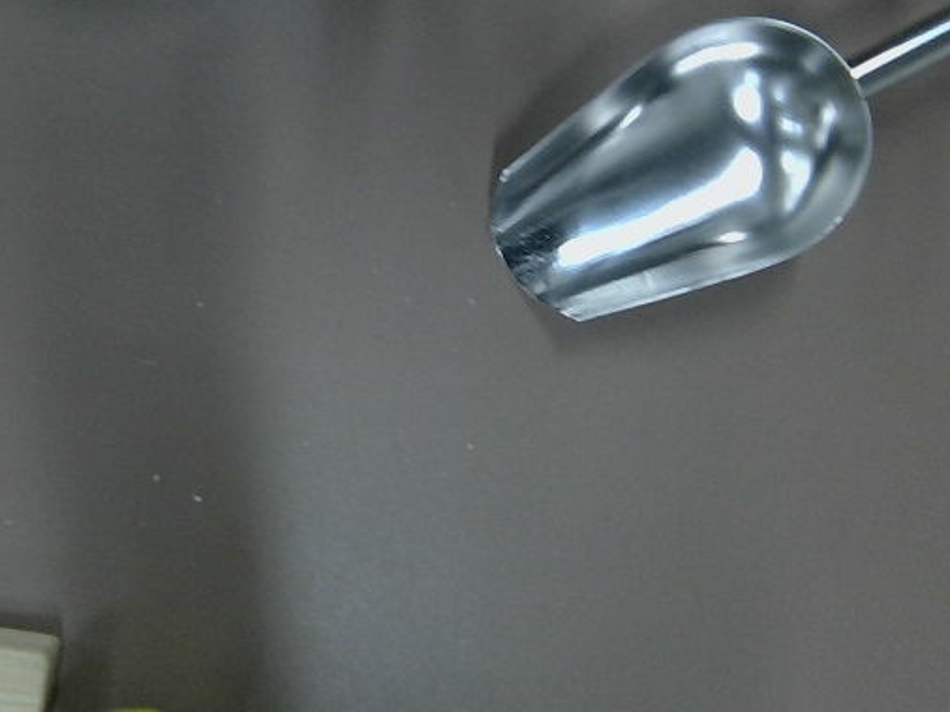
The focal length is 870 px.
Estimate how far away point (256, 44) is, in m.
0.364
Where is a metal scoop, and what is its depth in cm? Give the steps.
Location: (721, 158)
Opposite edges: (721, 20), (792, 256)
Span in pixels = √((792 − 721)² + (256 − 20)²) = 246 px
True span ≈ 9.7 cm
Distance = focal length × true span ÷ span in pixels = 870 × 9.7 ÷ 246 = 34.3 cm
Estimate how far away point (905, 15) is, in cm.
37.8
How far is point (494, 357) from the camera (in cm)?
37.6
